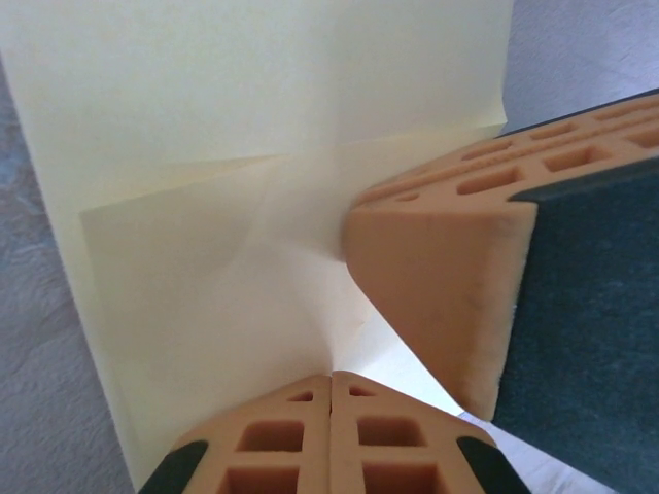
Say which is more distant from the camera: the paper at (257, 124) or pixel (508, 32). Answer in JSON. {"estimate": "pixel (508, 32)"}
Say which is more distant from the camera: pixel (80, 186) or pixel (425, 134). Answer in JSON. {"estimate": "pixel (425, 134)"}
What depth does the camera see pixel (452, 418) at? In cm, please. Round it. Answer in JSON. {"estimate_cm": 7}
